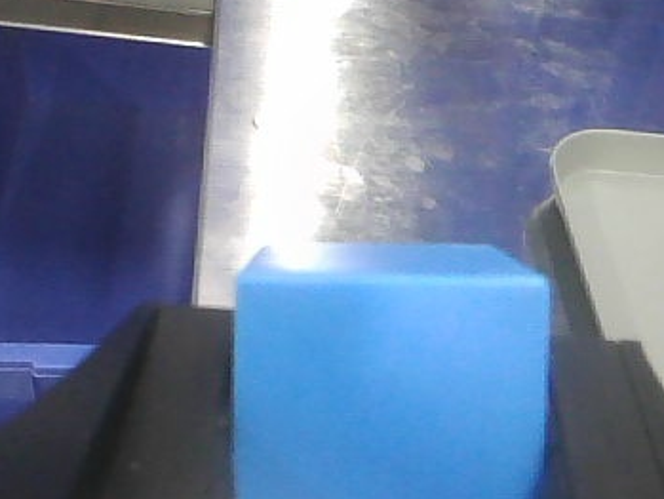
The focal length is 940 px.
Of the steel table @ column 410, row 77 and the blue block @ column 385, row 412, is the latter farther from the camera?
No.
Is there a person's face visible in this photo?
No, no face is visible.
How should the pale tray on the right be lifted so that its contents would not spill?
Keep it level and support both sides.
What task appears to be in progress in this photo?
Picking up or moving a block.
